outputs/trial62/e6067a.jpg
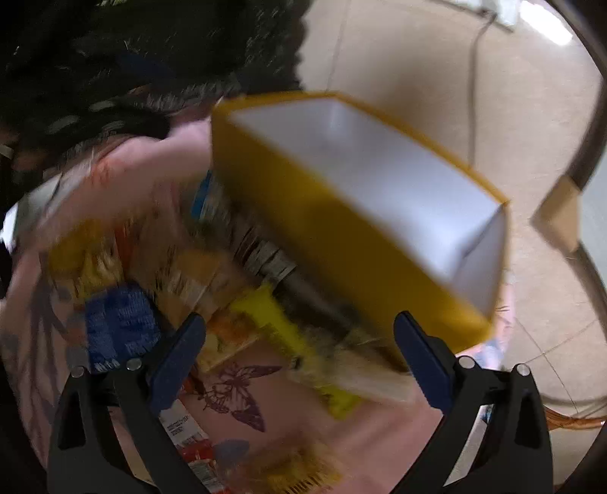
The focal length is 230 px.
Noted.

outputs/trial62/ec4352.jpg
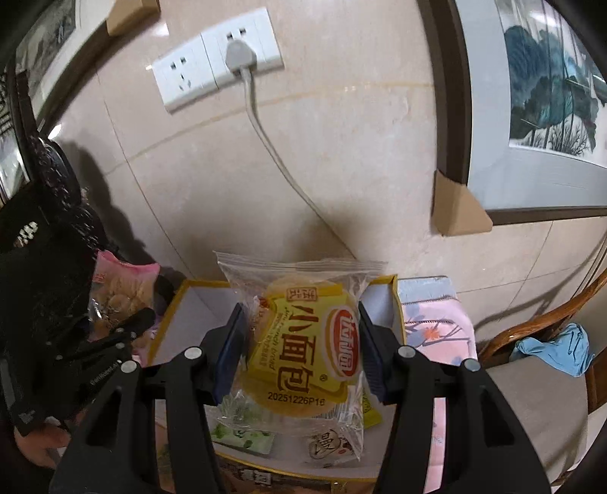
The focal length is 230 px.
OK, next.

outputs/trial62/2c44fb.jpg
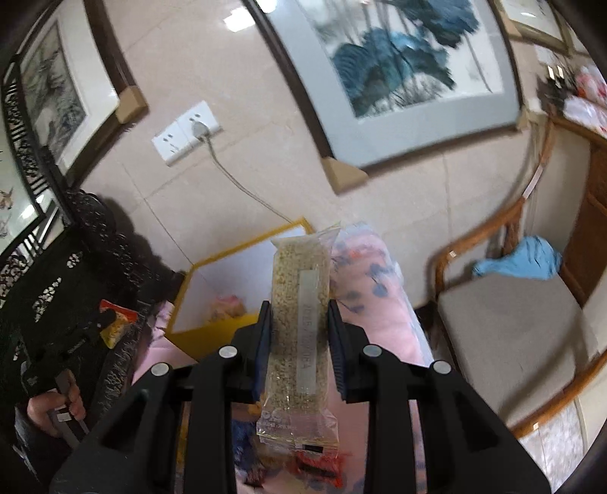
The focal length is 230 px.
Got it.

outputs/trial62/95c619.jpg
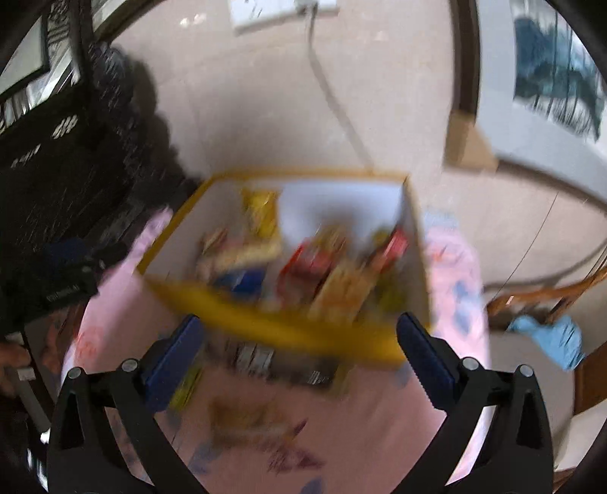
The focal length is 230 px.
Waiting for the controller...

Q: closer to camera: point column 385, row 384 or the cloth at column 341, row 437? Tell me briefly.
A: Closer: the cloth at column 341, row 437
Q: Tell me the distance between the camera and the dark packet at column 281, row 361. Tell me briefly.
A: The depth is 23.3 cm.
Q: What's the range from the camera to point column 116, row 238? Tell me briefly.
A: Somewhere near 40.5 cm.
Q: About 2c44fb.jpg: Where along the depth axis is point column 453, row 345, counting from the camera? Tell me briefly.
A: I'd estimate 49.1 cm.
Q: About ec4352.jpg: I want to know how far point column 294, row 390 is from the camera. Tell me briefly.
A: Approximately 8.0 cm.
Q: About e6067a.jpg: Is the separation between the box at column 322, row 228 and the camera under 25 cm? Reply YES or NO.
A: YES
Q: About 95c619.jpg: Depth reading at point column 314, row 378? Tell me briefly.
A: 22.3 cm.
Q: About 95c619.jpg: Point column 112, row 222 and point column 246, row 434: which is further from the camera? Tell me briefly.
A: The farther one is point column 112, row 222.
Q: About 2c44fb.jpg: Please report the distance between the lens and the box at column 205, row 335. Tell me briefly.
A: Around 37.2 cm.
